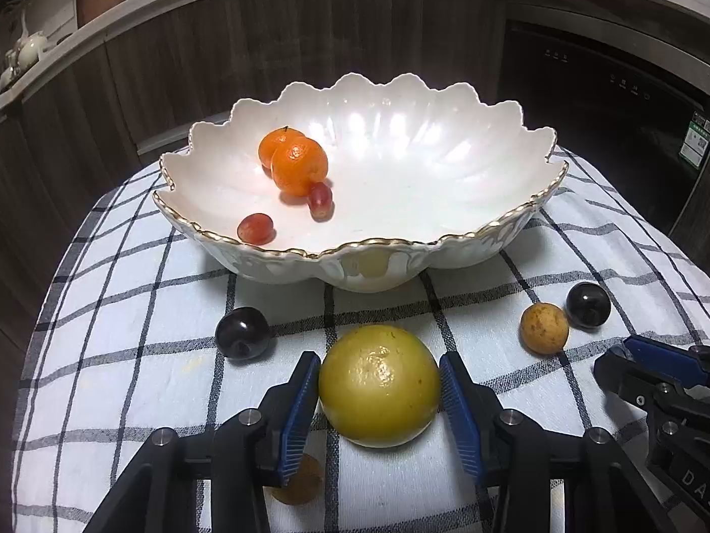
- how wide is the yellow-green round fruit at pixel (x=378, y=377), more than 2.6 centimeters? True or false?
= true
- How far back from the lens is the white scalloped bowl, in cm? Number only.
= 24.8
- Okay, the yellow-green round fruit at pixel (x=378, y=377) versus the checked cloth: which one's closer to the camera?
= yellow-green round fruit
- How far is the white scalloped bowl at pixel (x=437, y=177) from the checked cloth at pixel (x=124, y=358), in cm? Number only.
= 27.0
